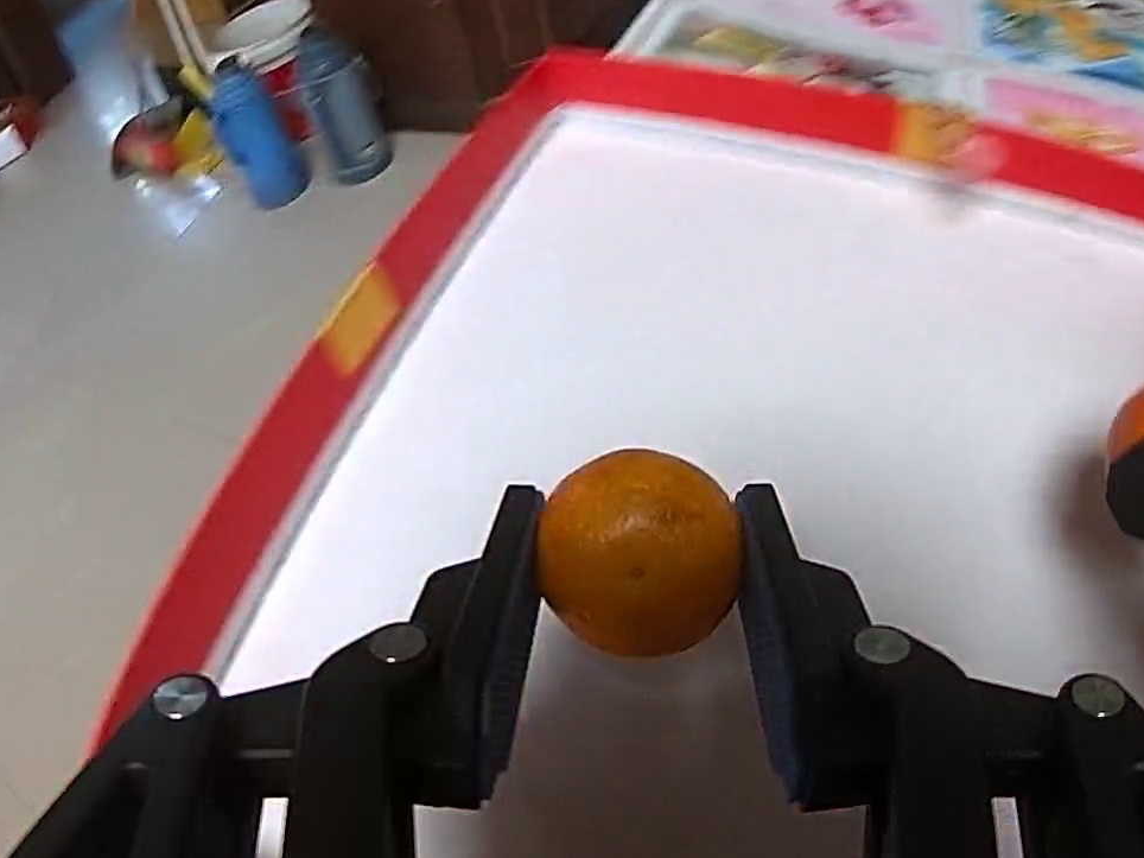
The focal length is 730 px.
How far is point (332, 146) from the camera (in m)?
1.499
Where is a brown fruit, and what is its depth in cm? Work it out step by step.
Position in the image: (639, 541)
Edge pixels: (536, 553), (739, 553)
Apparent size = 739 - 536 = 203 px
Real size ≈ 3.0 cm
Distance from the camera = focal length * real size / apparent size = 730 * 3.0 / 203 = 10.8 cm
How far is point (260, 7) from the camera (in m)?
1.576
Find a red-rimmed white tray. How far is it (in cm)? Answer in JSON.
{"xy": [750, 279], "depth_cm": 20.8}
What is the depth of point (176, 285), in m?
1.408
